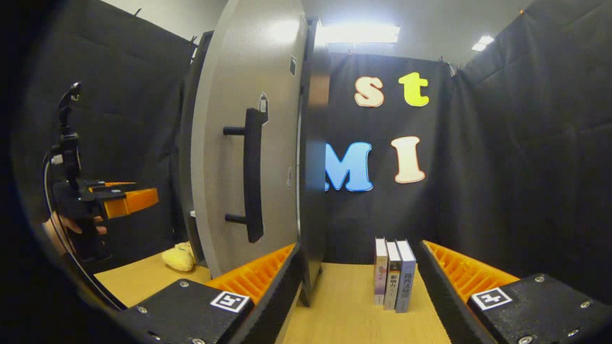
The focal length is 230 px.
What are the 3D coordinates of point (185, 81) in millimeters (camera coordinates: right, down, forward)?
(-825, -606, 1215)

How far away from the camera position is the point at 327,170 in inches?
47.84

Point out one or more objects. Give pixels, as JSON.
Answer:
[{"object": "handle", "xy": [252, 174]}]

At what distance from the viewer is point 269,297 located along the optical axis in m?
0.10

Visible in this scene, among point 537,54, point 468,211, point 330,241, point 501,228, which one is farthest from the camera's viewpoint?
point 330,241

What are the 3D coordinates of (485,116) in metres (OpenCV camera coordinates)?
(0.856, -0.287, 0.813)

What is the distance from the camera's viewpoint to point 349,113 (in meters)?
1.24

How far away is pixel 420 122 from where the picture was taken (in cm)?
115.3

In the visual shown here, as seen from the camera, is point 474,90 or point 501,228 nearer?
point 501,228

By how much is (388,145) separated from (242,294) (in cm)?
120.2

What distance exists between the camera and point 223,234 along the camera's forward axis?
0.21m

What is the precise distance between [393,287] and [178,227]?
3.630 feet

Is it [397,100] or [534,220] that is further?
[397,100]

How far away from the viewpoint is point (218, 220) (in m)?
0.21

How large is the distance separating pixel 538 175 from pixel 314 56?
0.85 metres

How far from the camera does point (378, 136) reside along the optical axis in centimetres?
119.0

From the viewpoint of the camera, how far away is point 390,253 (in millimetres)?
565

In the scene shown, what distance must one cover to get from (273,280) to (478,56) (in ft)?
4.51
